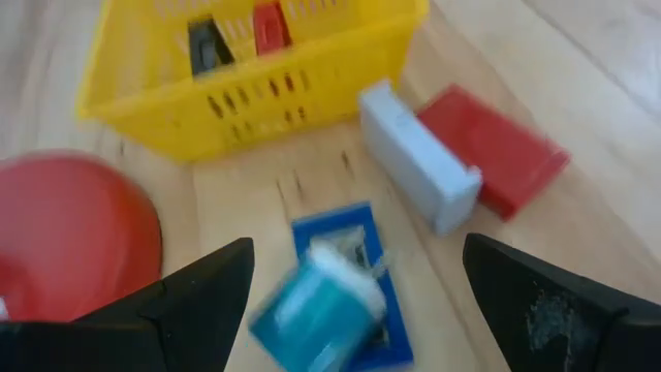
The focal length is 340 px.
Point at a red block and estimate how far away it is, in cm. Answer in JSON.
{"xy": [520, 160], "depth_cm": 13.6}
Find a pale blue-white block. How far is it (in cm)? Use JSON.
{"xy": [428, 172], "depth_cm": 12.1}
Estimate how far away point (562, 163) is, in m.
0.13
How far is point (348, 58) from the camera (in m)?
0.14
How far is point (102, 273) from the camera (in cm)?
13.8
